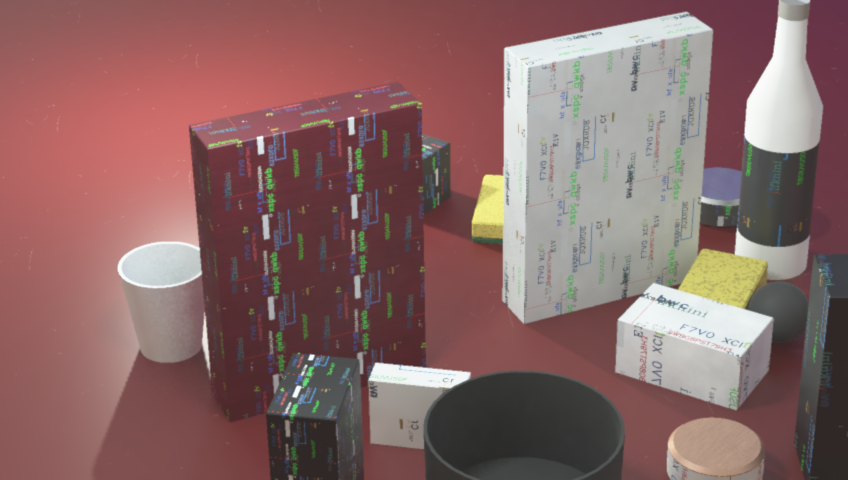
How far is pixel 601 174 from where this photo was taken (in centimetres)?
182.4

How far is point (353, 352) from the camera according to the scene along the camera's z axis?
5.757ft

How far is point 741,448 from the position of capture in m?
1.627

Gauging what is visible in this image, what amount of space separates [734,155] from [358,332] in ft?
2.107

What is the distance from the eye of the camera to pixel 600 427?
1.609 meters

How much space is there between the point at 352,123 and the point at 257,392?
0.278m

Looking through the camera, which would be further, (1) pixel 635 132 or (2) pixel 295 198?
(1) pixel 635 132

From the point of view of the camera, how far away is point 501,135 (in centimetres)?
224.0

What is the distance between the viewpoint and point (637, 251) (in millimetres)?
1889

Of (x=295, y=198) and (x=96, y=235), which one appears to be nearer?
(x=295, y=198)

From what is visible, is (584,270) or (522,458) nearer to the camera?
(522,458)

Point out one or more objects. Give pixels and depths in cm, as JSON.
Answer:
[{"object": "can", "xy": [715, 451], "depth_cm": 162.3}, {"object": "cup", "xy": [165, 308], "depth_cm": 177.8}]

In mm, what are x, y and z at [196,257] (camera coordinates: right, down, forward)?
(-225, 17, 1827)

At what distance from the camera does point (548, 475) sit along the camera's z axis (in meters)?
1.648

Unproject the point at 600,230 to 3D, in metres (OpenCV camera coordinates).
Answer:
(0.177, -0.010, 1.856)

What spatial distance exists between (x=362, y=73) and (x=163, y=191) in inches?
15.16

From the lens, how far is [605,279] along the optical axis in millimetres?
1889

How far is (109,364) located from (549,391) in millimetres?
460
